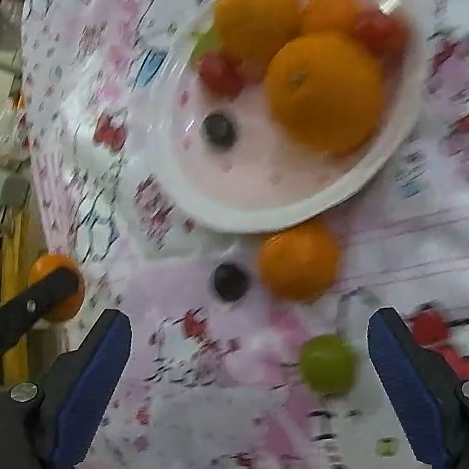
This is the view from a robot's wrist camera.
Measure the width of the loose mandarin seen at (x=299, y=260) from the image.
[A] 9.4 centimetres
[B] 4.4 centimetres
B
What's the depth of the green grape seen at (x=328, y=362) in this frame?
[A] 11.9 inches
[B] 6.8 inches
B
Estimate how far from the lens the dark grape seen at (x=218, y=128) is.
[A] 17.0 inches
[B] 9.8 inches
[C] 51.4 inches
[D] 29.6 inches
B
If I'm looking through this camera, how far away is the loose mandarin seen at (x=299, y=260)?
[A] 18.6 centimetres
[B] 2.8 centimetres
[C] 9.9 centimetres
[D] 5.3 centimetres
A
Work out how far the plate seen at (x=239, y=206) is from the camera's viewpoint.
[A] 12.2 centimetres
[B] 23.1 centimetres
B
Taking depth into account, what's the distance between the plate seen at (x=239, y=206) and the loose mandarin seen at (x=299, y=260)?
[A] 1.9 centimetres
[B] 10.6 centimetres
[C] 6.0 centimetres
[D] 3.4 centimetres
C
